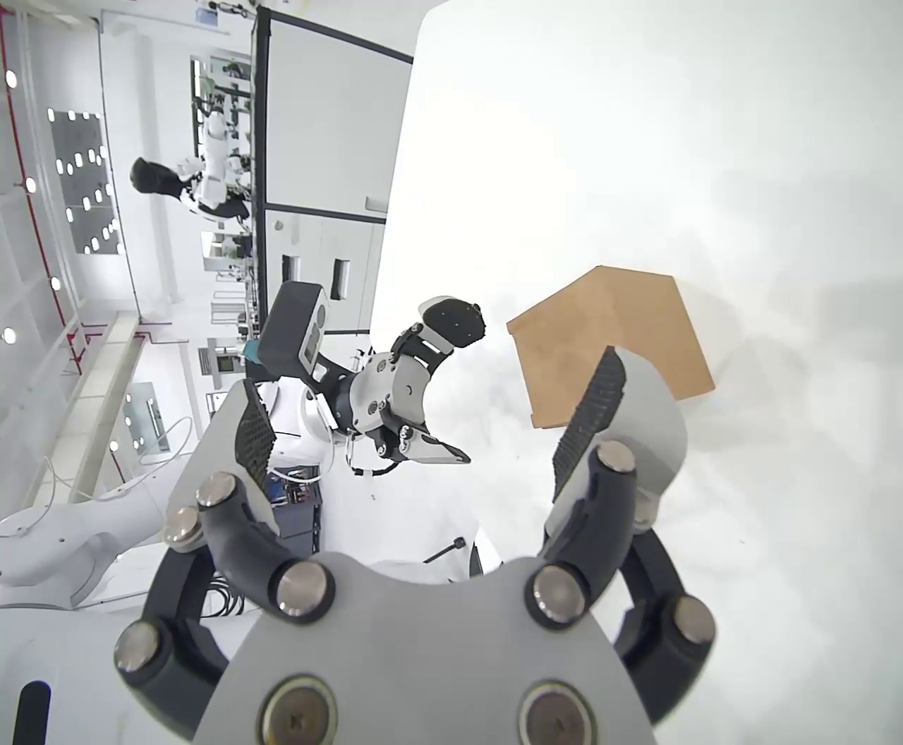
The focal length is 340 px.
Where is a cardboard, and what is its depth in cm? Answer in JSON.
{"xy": [628, 309], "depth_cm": 18.2}
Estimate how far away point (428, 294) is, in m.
0.53
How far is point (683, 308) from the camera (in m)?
0.21
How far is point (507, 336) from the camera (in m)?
0.38
